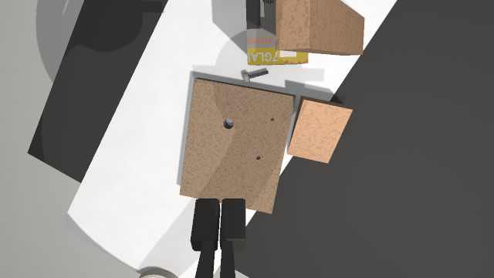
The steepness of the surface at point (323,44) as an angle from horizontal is 67°.
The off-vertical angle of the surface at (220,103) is 90°.
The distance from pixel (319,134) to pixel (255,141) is 9.0 centimetres.
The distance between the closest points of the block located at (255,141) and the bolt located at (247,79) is 0.5 centimetres.
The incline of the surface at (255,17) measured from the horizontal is 0°.
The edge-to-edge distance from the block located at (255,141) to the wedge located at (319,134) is 0.6 centimetres.
